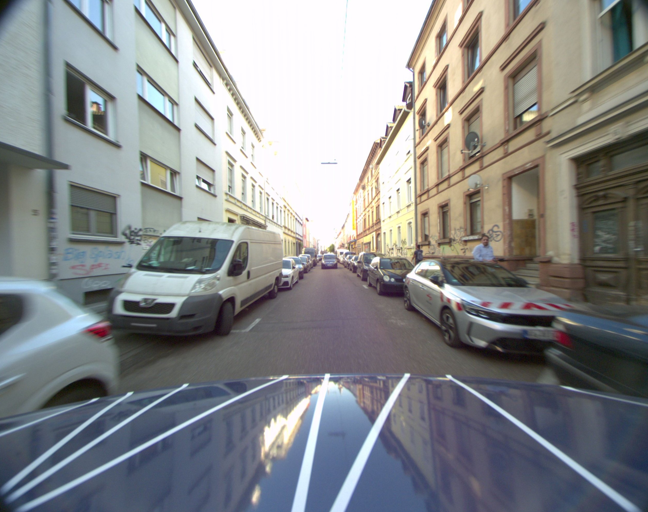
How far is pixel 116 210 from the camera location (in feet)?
21.5

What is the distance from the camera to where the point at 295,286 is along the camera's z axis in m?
13.0

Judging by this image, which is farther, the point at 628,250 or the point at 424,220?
the point at 424,220

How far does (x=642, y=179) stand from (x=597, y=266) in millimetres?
2010

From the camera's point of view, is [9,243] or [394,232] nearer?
[9,243]

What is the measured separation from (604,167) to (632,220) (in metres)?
1.36

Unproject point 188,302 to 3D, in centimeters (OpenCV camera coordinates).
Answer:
(-242, 83, 424)

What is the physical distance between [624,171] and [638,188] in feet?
6.40

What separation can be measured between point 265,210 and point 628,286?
69.2 ft

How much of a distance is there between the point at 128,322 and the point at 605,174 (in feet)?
33.2

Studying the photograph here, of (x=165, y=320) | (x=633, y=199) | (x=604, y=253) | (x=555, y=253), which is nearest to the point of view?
(x=165, y=320)

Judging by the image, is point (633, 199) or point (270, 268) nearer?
point (633, 199)

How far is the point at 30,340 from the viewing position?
1691 mm

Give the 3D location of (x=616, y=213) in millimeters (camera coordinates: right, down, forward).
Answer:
(6365, -928, 5034)

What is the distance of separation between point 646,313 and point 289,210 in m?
33.2

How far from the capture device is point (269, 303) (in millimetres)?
8623

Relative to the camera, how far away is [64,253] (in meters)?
5.24

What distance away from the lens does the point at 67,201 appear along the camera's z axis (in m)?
5.41

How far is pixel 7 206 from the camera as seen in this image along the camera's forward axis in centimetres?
435

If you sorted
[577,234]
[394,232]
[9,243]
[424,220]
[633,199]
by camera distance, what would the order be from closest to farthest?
[9,243] → [633,199] → [577,234] → [424,220] → [394,232]

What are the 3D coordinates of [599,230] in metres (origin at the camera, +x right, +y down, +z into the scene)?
(6.70, -0.62, 5.62)

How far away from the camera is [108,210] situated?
6365 mm

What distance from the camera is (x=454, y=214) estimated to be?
37.2ft
